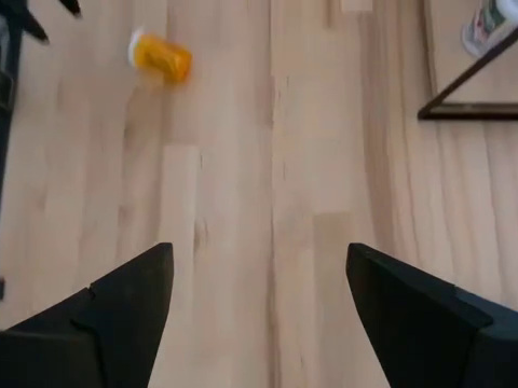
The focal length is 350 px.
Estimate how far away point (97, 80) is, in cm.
45.5
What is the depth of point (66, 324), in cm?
5.9
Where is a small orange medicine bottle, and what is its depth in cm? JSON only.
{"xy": [159, 55], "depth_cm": 42.1}
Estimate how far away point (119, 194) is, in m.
0.426
